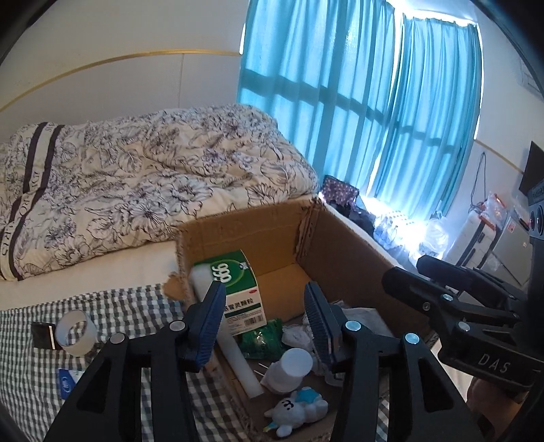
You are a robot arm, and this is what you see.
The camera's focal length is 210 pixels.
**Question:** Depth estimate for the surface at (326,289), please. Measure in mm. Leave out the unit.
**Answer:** 351

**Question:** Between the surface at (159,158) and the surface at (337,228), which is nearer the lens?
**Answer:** surface at (337,228)

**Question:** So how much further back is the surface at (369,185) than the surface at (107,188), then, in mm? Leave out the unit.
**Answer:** 1632

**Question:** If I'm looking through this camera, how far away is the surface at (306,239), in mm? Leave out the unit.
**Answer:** 366

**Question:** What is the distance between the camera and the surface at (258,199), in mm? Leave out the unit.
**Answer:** 489

